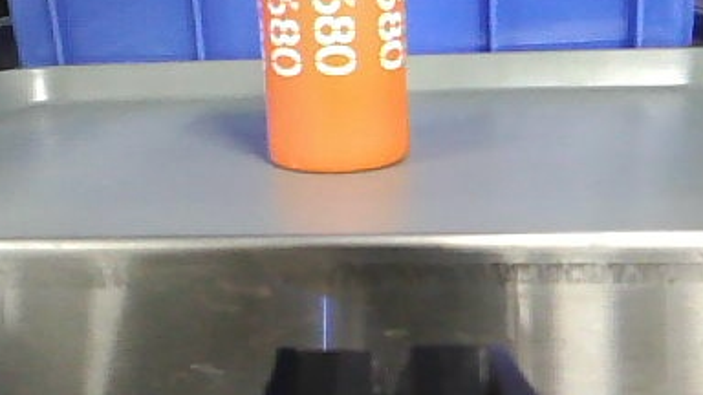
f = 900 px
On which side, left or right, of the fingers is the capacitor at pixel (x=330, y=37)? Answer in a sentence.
I'd say left.
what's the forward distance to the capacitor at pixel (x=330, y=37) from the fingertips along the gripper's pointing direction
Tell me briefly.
About 161mm.
